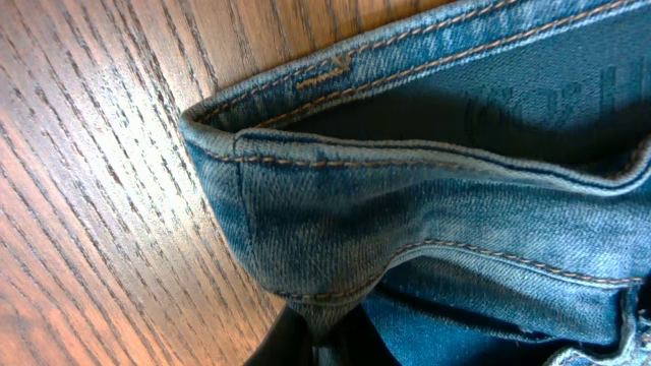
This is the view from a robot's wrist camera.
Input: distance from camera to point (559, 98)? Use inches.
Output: 3 in
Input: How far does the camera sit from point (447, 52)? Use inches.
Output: 3 in
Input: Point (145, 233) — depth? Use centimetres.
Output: 9 cm
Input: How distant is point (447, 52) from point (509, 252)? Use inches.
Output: 2 in
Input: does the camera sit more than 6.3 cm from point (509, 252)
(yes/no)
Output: yes
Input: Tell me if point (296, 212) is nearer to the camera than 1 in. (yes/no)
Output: no
